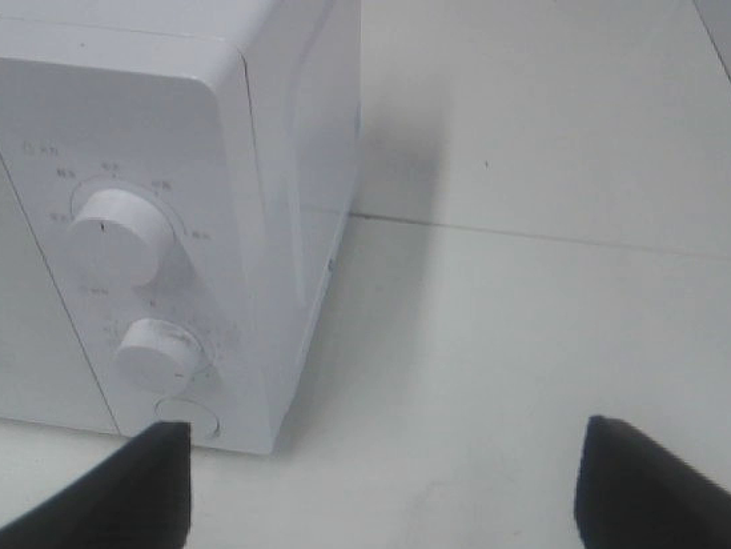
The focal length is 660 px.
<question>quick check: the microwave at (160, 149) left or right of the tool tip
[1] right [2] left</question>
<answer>[2] left</answer>
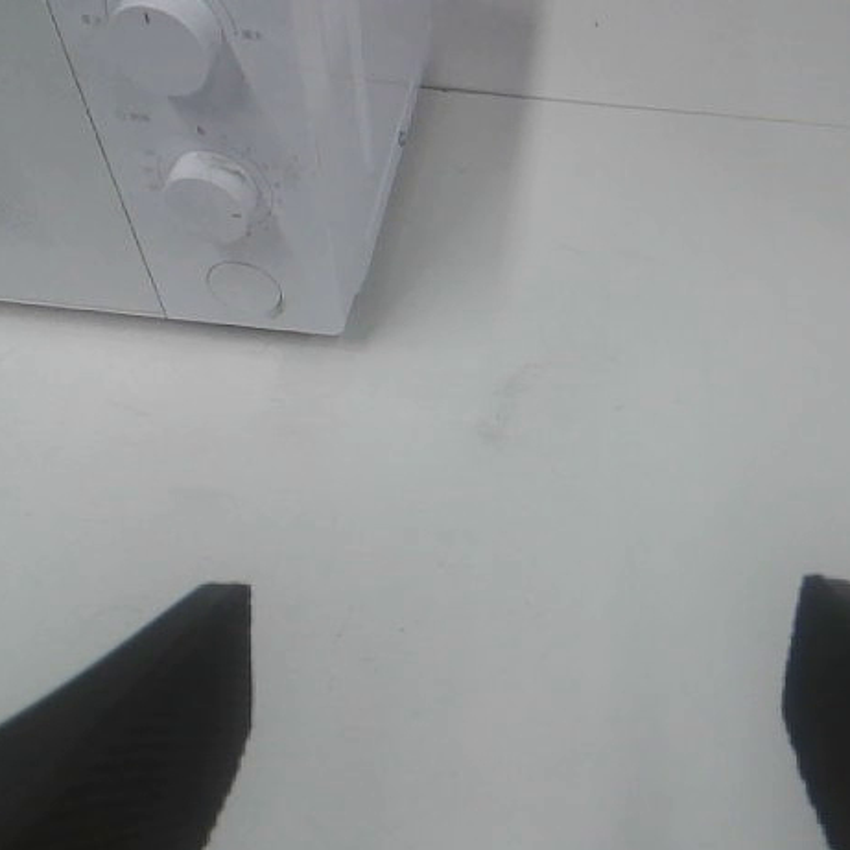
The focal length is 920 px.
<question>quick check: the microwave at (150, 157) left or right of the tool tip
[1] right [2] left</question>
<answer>[2] left</answer>
